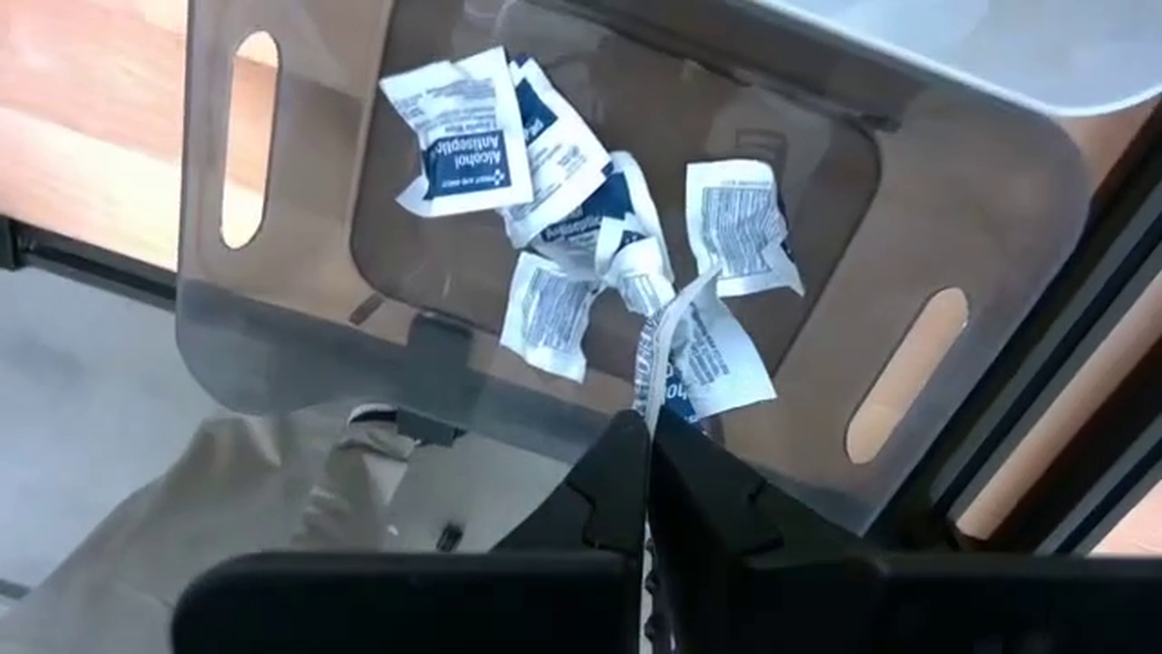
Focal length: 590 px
How far does the camera sit from the thin white packet at (551, 293) in mm? Answer: about 218 millimetres
Teleop here, how wide is the thin white packet at (551, 293) so I can set the jaws in mm? Answer: about 32 millimetres
